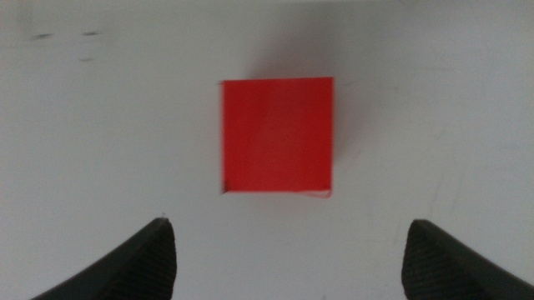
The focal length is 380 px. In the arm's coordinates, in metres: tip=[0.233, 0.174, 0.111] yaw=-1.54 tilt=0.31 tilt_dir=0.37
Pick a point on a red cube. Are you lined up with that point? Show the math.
Red cube: at (277, 109)
Spot straight below the gripper: (297, 191)
Error right in the picture ~ -0.009 m
Error up in the picture ~ 0.046 m
Picture right, in the arm's axes = (cos(yaw), sin(yaw)) = (cos(-1.54), sin(-1.54)) = (0.031, -1.000)
Picture up, in the arm's axes = (-sin(yaw), cos(yaw)) = (1.000, 0.031)
Move = error right * picture right + error up * picture up = -0.009 * (0.031, -1.000) + 0.046 * (1.000, 0.031) = (0.046, 0.010) m
Target = tip + move = (0.233, 0.174) + (0.046, 0.010) = (0.279, 0.184) m
Distance to move = sqrt(0.046**2 + 0.010**2) = 0.047 m
Lined up (within 0.02 m)? 0.047 >= 0.02, so no
